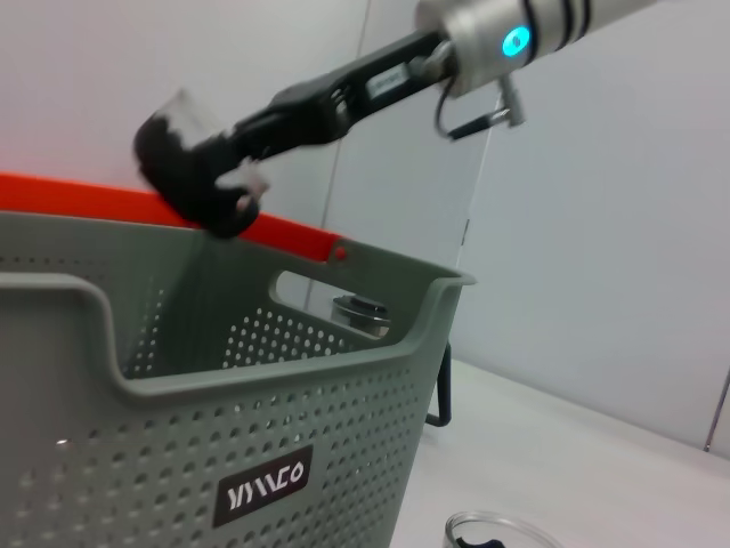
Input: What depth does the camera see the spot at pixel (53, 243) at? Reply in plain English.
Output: The camera is 18.4 inches from the spot at pixel (53, 243).
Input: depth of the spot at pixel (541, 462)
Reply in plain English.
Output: Depth: 26.9 inches.
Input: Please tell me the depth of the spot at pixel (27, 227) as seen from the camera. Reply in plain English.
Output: Approximately 17.7 inches.
